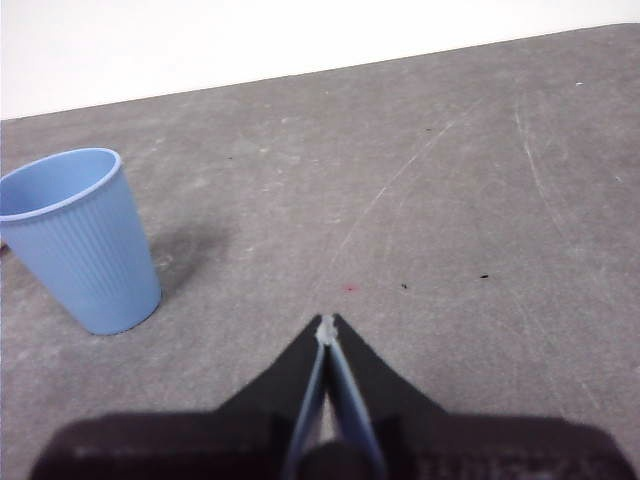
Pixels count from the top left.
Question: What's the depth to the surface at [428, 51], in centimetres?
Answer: roughly 68 centimetres

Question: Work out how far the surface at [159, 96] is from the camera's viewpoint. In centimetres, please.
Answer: roughly 73 centimetres

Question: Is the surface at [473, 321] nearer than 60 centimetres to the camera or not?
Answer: yes

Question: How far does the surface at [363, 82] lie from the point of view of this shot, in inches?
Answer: roughly 25 inches

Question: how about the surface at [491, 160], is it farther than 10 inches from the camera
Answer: yes

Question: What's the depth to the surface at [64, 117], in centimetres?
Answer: roughly 72 centimetres

